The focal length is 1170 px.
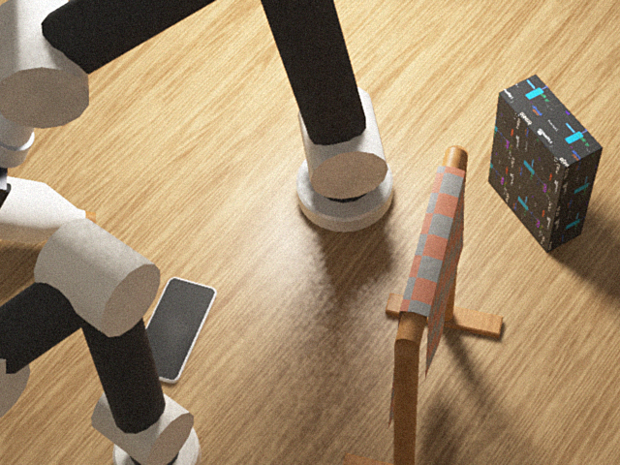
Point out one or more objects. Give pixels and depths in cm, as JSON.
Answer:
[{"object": "box", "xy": [542, 162], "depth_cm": 153.8}, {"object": "phone", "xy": [178, 325], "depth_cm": 162.5}]

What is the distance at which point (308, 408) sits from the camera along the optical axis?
1556mm

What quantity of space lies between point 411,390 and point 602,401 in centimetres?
41.1

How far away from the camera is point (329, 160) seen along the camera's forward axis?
5.140 ft

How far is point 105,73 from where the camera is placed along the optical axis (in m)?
1.896

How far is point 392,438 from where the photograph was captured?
1525 mm

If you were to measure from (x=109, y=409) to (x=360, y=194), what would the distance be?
478 mm

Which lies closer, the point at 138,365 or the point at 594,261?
the point at 138,365

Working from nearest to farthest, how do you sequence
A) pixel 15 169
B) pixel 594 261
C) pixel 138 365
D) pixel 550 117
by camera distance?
pixel 138 365 < pixel 550 117 < pixel 594 261 < pixel 15 169

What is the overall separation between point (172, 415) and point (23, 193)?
1.379 ft

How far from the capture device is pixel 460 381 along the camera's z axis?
156.4 centimetres

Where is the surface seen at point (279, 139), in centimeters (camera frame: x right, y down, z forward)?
(-4.7, -14.4, 180.3)

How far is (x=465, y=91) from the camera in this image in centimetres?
183.2

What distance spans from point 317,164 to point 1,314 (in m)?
0.552

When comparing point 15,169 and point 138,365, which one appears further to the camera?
point 15,169

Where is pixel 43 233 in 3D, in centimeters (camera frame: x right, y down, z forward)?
(-37.1, 0.2, 162.9)

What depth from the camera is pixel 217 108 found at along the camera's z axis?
1843 millimetres

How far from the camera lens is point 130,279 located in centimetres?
112.3
